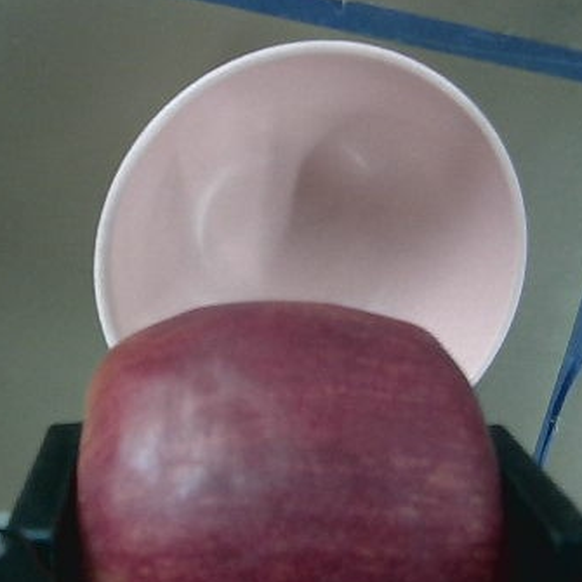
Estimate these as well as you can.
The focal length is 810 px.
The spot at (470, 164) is 0.04 metres above the work surface.
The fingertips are 0.12 metres off the work surface.
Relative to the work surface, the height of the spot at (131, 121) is 0.00 metres.
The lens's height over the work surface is 0.26 metres.
